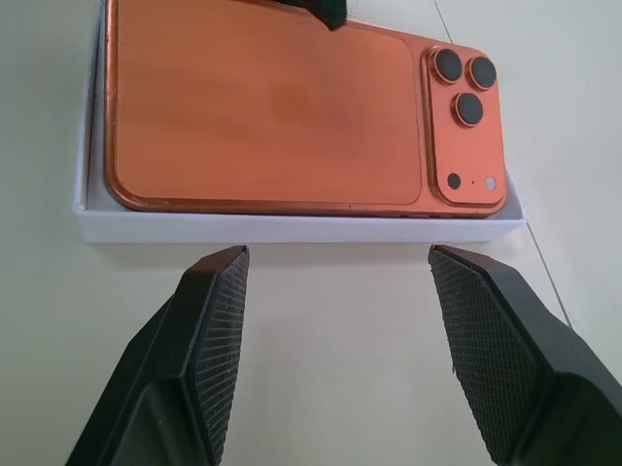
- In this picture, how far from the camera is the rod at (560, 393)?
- can't see any rod
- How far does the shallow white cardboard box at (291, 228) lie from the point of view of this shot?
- 14.0 cm
